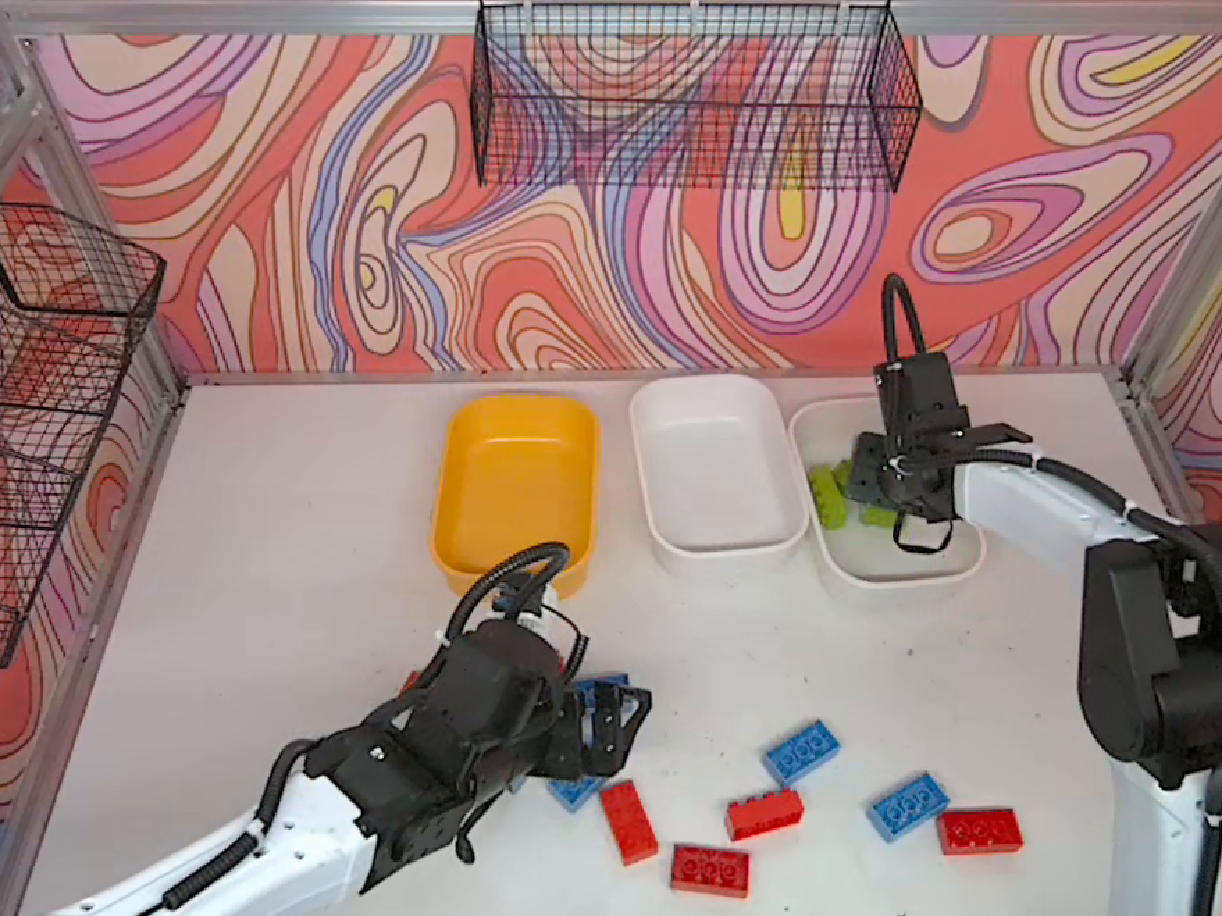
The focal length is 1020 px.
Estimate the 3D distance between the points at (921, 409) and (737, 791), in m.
0.371
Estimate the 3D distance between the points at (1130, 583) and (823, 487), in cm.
52.5
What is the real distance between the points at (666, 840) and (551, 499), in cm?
40.2
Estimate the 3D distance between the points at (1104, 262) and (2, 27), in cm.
115.5
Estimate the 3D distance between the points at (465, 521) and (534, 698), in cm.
47.5
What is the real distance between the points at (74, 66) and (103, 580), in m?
0.526
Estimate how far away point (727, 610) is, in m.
1.046
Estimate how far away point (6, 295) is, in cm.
90.4
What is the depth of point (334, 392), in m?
1.262
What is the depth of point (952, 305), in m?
1.213
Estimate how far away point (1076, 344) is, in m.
1.277
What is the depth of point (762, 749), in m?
0.923
